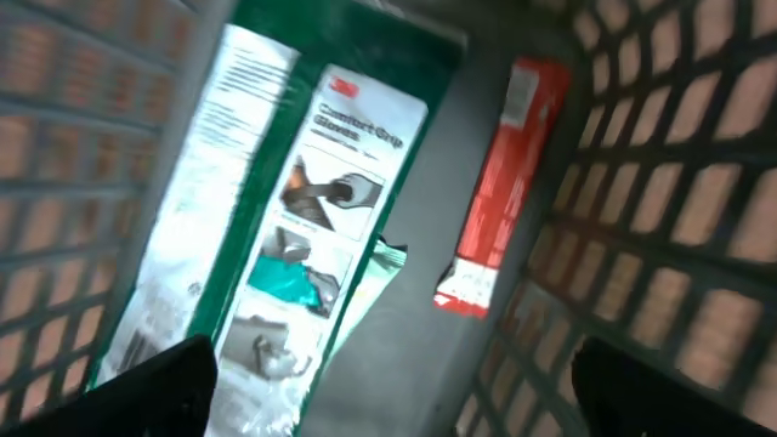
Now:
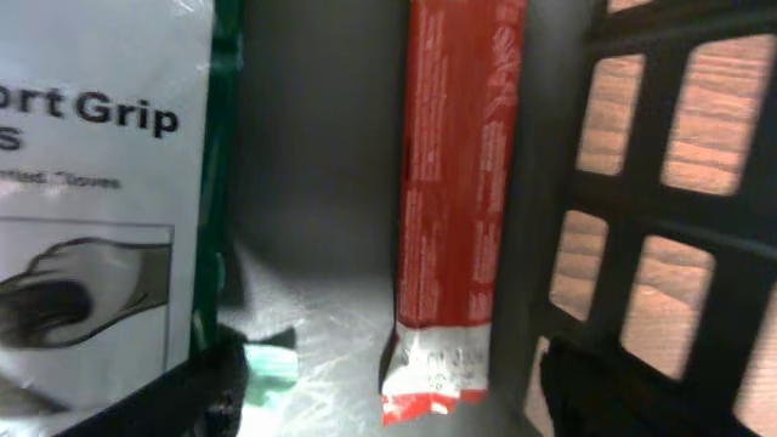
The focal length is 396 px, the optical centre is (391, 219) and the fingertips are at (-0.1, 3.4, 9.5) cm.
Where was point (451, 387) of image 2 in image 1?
[469, 298]
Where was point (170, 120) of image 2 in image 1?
[399, 143]
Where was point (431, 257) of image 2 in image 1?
[478, 228]
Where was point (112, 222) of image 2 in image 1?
[370, 172]
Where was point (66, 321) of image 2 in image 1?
[343, 199]
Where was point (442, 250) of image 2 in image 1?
[484, 226]
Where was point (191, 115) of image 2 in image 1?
[406, 143]
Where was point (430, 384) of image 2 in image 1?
[460, 291]
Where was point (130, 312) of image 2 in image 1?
[361, 205]
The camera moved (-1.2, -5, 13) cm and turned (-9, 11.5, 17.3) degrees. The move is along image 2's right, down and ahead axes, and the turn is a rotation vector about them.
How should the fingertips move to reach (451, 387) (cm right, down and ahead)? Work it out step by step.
Match in image 1: (469, 298)
Lens distortion: small
With the camera's turn undone = (469, 298) rotated by (9, -11.5, -17.3) degrees = (399, 221)
Disparity in y = 221 - 387 = -166 px
Pixels from centre = 221 - 219 = 2 px
Depth = (focal length × move down - pixels from centre × move ahead) / disparity = (396 × (-5) - 2 × 13) / (-166) = (-1980 - 26) / (-166) = -2006 / (-166) = 12.1 cm
Right of the camera = (x - centre x) × depth / focal length = (451 - 391) × 12.1 / 396 = 1.8 cm
Down from the camera = (y - centre y) × depth / focal length = (387 - 219) × 12.1 / 396 = 5.1 cm
Offset = (right, down, depth) - fingertips = (1.8, 5.1, 12.1) - (-0.1, 3.4, 9.5) = (1.9, 1.7, 2.6) cm
Between the fingers? no
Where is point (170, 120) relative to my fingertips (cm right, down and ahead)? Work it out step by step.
Match in image 1: (399, 143)
Lens distortion: small
With the camera's turn undone = (399, 143) rotated by (9, -11.5, -17.3) degrees = (284, 88)
Disparity in x = 284 - 170 = 114 px
Pixels from centre = 284 - 391 = -107 px
Depth = (focal length × move right - pixels from centre × move ahead) / disparity = (396 × (-1.2) - (-107) × 13) / 114 = (-475.2 - (-1391)) / 114 = 915.8 / 114 = 8.0 cm
Right of the camera = (x - centre x) × depth / focal length = (170 - 391) × 8.0 / 396 = -4.5 cm
Down from the camera = (y - centre y) × depth / focal length = (120 - 219) × 8.0 / 396 = -2.0 cm
Offset = (right, down, depth) - fingertips = (-4.5, -2.0, 8.0) - (-0.1, 3.4, 9.5) = (-4.4, -5.4, -1.5) cm
Between the fingers? no
